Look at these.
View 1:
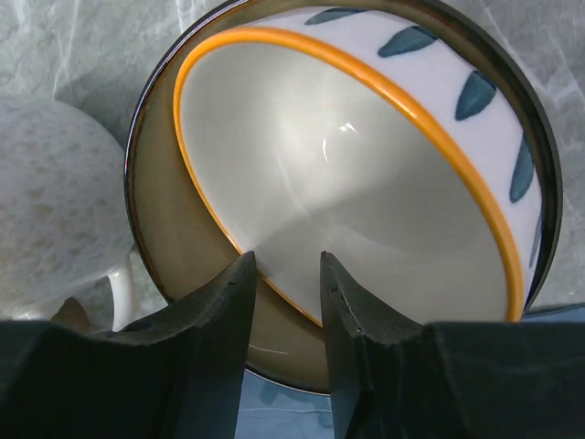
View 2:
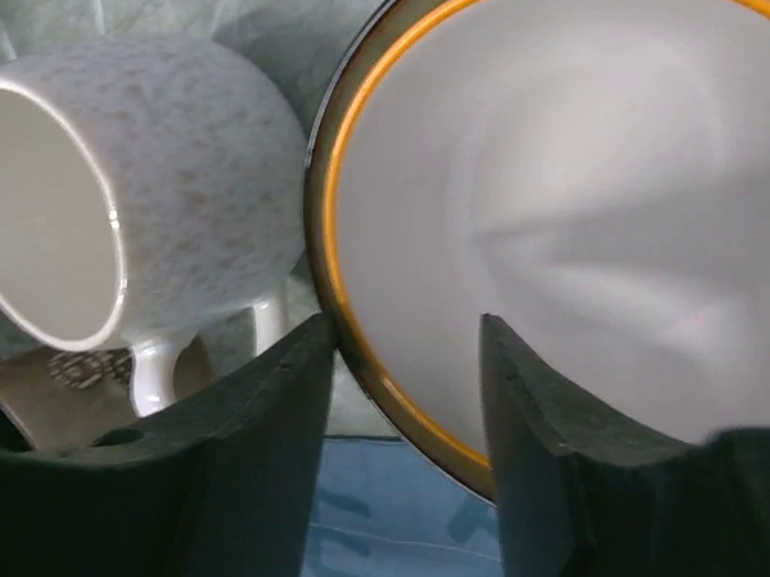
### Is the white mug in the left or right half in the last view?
left

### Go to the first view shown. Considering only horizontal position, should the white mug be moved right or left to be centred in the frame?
right

